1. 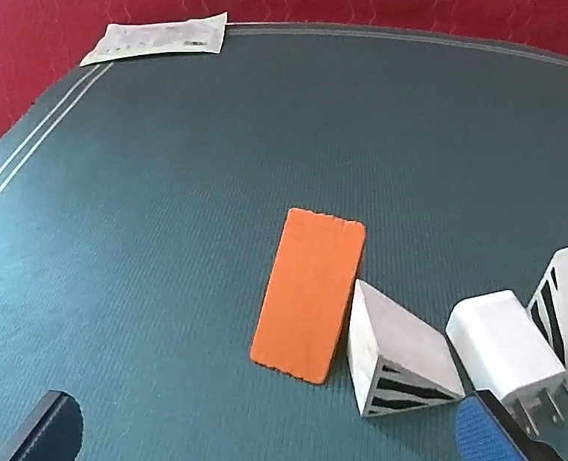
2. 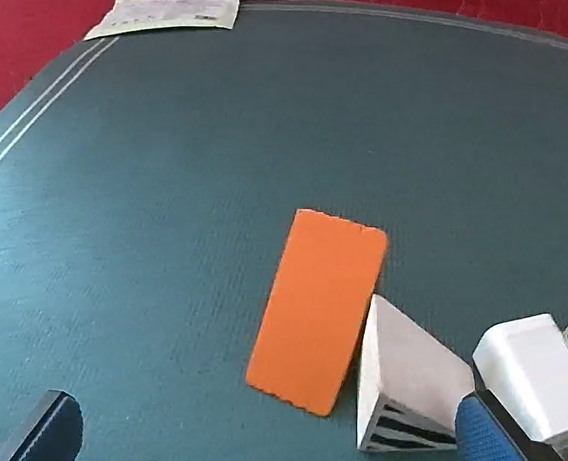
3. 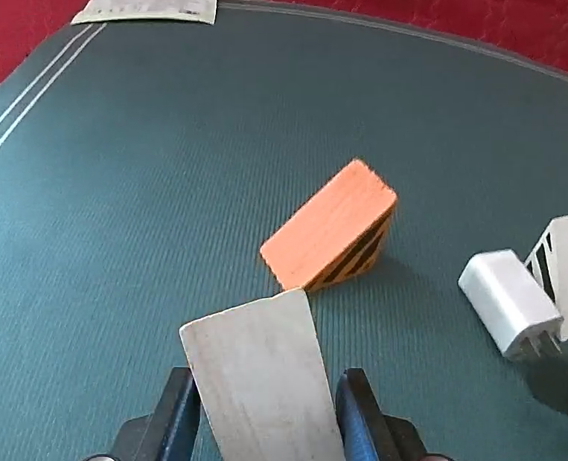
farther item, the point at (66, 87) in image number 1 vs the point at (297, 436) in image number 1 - the point at (66, 87) in image number 1
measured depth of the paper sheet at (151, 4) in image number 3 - 421 mm
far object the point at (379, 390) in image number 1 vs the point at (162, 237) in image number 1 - the point at (162, 237) in image number 1
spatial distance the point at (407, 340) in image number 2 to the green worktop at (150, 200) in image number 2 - 140 mm
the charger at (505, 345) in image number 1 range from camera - 141 mm
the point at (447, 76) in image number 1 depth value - 373 mm
